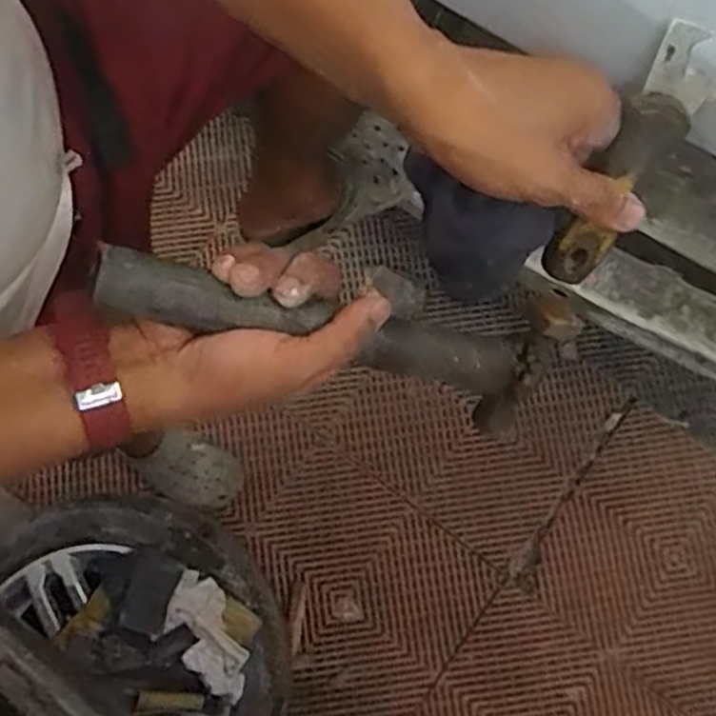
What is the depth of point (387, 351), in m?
0.376
